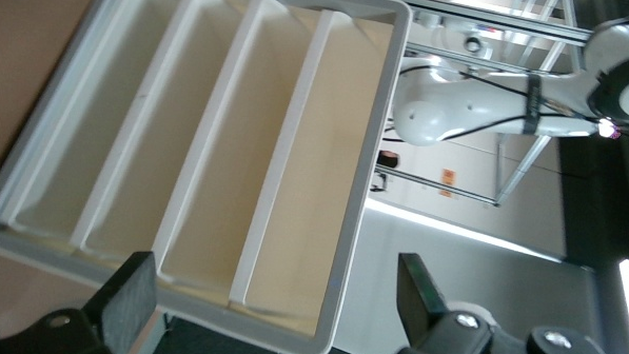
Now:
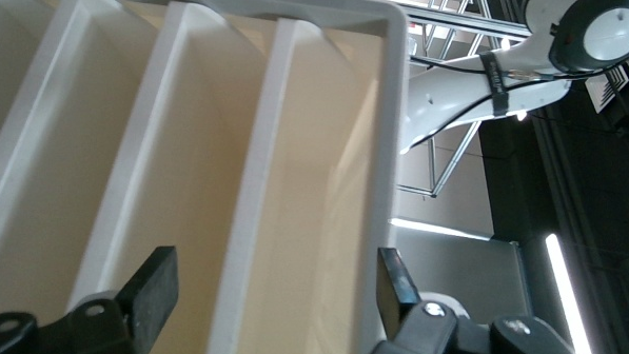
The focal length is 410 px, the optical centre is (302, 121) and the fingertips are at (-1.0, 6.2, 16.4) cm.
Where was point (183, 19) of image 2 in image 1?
[260, 8]
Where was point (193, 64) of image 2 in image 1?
[264, 40]
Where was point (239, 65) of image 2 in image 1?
[296, 42]
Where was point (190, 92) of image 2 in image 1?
[260, 57]
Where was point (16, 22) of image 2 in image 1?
[153, 7]
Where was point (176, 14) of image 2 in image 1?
[255, 4]
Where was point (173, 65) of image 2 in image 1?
[249, 41]
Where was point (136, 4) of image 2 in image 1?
out of view
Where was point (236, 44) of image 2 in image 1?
[295, 27]
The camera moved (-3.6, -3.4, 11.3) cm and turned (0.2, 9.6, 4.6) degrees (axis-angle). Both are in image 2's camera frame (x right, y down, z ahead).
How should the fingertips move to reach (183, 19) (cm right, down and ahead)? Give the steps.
In image 1: (260, 8)
Lens distortion: small
Without the rotation = (260, 8) rotated by (-0.2, -9.6, -4.6) degrees = (180, 12)
Disparity in y = 12 − 19 = -7 px, too small to triangulate
Estimated depth ≈ 24.0 cm
Right of the camera = (x − centre x) × depth ÷ focal length = (183 − 302) × 24.0 ÷ 410 = -7.0 cm
Down from the camera = (y − centre y) × depth ÷ focal length = (19 − 121) × 24.0 ÷ 410 = -6.0 cm
From the fingertips = (right, down, depth) − fingertips = (-7.0, -6.0, 24.0) − (-1.0, 6.2, 16.4) = (-6.0, -12.2, 7.6) cm
Between the fingers? no
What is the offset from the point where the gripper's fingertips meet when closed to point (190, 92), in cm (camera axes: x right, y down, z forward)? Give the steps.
In image 1: (260, 57)
Lens distortion: small
Without the rotation = (260, 57) rotated by (-0.2, -9.6, -4.6) degrees = (184, 63)
Disparity in y = 63 − 92 = -29 px
Pixels from centre = 63 − 121 = -58 px
Depth = (focal length × move down − pixels from centre × move ahead) ÷ disparity = (410 × (-3.4) − (-58) × 11.3) ÷ (-29) = (-1394 − (-655.4)) ÷ (-29) = -738.6 ÷ (-29) = 25.5 cm
Right of the camera = (x − centre x) × depth ÷ focal length = (190 − 302) × 25.5 ÷ 410 = -7.0 cm
Down from the camera = (y − centre y) × depth ÷ focal length = (92 − 121) × 25.5 ÷ 410 = -1.8 cm
From the fingertips = (right, down, depth) − fingertips = (-7.0, -1.8, 25.5) − (-1.0, 6.2, 16.4) = (-6.0, -8.0, 9.1) cm
Between the fingers? no
